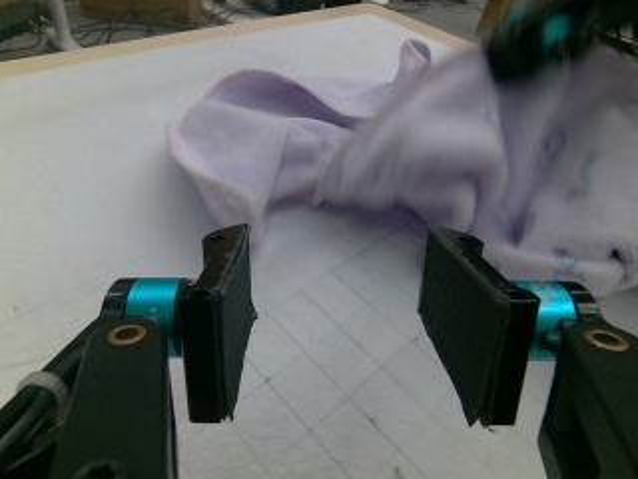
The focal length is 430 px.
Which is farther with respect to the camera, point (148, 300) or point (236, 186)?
point (236, 186)

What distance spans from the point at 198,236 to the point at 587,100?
0.188 metres

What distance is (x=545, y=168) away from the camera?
0.206m

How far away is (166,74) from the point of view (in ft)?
1.055

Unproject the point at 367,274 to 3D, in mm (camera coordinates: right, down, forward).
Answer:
(23, 16, 207)

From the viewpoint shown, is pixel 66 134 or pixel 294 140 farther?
pixel 66 134

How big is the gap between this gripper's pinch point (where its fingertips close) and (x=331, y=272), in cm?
9.0

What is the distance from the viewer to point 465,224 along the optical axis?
0.207 meters

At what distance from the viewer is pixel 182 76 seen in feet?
1.062

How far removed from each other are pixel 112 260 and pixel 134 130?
0.109 m

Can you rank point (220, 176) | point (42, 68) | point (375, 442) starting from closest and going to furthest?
point (375, 442), point (220, 176), point (42, 68)

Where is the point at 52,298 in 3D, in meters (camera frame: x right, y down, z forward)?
(-0.108, 0.024, 0.169)

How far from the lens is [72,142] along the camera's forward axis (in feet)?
0.802

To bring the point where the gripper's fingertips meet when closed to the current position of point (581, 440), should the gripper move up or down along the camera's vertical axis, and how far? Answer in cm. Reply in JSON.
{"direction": "down", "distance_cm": 2.2}

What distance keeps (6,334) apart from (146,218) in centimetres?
7.8

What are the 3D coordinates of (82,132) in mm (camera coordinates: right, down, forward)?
(-143, -64, 252)

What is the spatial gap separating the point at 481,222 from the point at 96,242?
0.590 feet

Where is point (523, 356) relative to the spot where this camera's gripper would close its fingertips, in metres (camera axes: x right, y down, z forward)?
(0.029, 0.011, -0.043)

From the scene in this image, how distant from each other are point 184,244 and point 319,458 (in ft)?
0.364

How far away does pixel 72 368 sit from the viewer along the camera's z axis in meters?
0.067

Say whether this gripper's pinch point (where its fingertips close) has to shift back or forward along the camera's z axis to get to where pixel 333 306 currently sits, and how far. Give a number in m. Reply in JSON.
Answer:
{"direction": "forward", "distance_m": 0.076}

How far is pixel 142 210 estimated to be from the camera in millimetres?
213

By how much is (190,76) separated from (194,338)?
11.78 inches

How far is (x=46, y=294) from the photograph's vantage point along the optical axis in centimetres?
16.9

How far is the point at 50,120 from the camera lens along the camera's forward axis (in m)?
0.256

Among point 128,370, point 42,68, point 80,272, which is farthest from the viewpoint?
point 42,68
